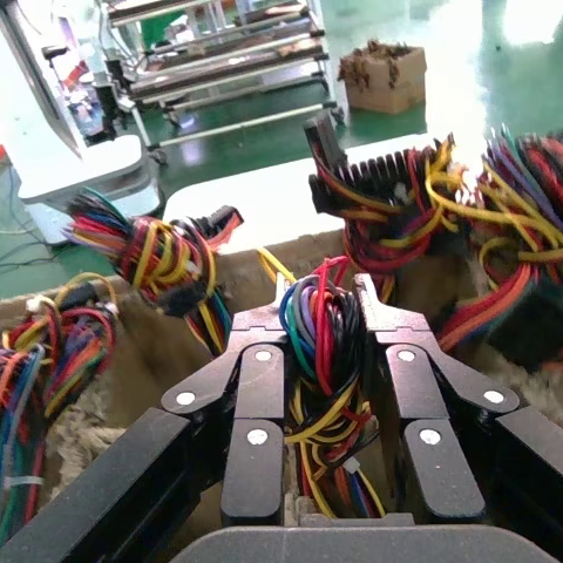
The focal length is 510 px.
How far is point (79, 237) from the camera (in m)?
0.214
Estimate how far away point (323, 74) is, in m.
3.193
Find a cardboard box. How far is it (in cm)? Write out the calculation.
Position in the image: (382, 69)
Edge pixels: (341, 73), (424, 80)
Size in pixels = sqrt((424 - 341)^2 + (80 - 73)^2) = 83 px
Real size ≈ 47.5 cm
Distance from the camera = focal length * real size / size in pixels = 510 * 47.5 / 83 = 291.9 cm
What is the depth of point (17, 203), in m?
3.149
